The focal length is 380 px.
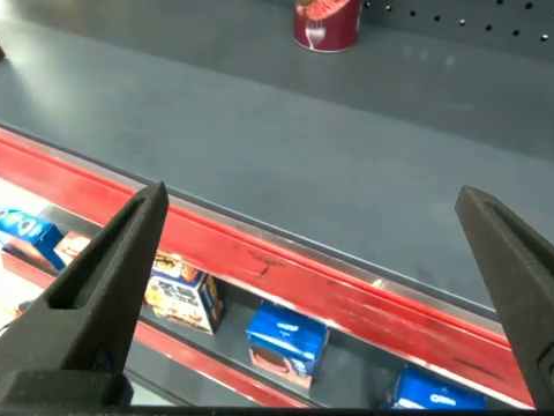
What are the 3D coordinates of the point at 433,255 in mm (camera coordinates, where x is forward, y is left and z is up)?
(229, -97, -30)

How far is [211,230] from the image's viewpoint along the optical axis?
0.24 meters

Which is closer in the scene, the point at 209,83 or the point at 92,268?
the point at 92,268

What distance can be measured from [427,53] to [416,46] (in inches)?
0.59

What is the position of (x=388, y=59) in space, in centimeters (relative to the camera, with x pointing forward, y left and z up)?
(36.2, -10.9, 14.4)

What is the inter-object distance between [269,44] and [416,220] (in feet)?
0.79

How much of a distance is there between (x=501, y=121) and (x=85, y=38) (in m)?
0.41

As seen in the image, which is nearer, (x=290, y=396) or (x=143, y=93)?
(x=143, y=93)

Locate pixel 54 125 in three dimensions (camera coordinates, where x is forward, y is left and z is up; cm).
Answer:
(31.3, 18.1, 6.7)

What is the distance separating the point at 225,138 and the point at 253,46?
133mm

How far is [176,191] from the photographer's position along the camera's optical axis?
26.7 cm

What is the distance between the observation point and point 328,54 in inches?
14.48

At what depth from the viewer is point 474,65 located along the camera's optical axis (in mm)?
354

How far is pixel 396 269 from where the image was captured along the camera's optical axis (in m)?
0.22

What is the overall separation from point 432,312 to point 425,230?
0.06 meters

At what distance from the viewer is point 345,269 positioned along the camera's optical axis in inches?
8.71

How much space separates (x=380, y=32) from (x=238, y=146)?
0.21 m

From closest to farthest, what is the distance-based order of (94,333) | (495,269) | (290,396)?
(94,333) < (495,269) < (290,396)

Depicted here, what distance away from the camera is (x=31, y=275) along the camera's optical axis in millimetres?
660

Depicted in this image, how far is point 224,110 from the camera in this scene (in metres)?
0.32

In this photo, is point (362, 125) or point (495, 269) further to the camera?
point (362, 125)

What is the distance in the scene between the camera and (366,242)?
0.780 ft

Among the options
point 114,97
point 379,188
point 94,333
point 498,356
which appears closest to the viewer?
point 94,333
